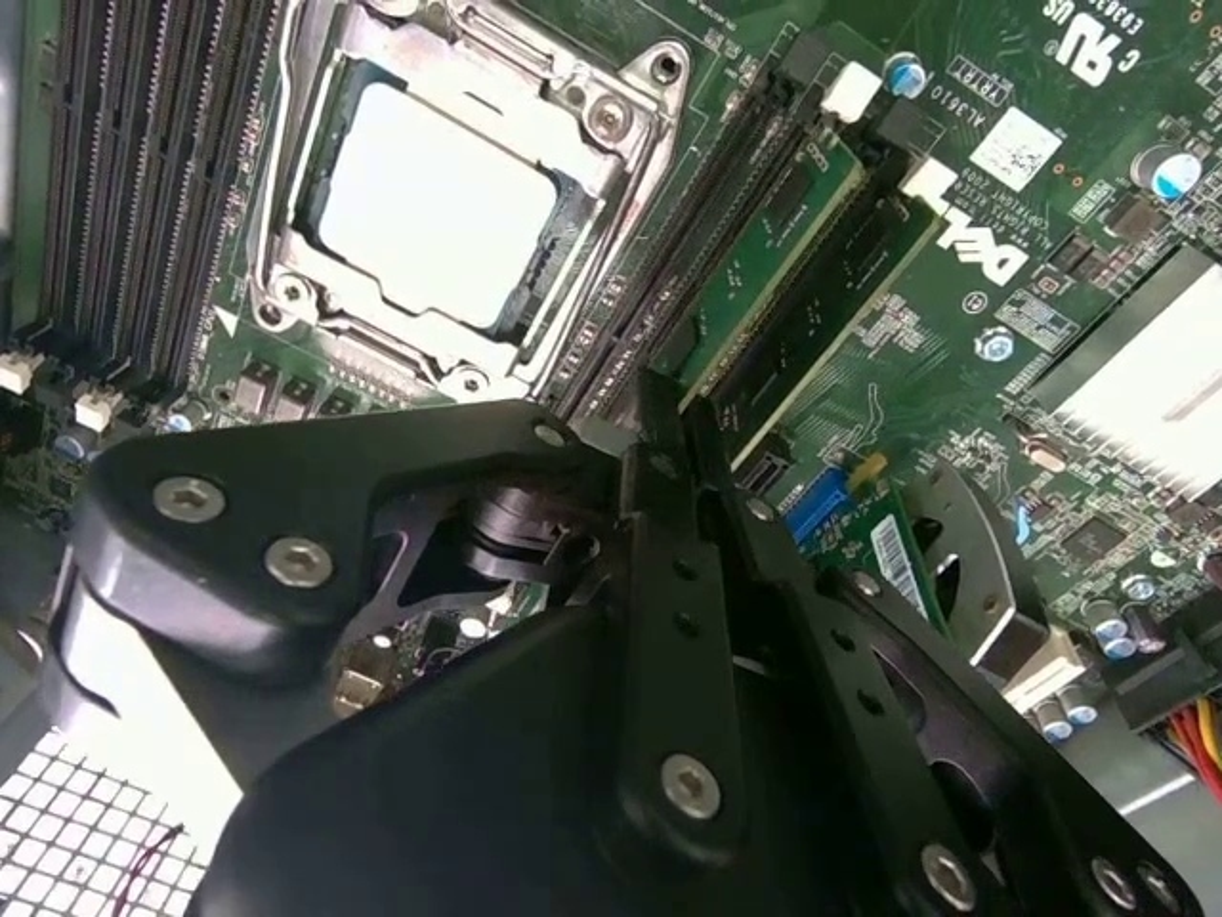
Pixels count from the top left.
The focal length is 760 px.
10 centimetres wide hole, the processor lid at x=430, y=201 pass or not yes
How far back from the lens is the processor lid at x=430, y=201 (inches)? 6.2 inches, roughly.
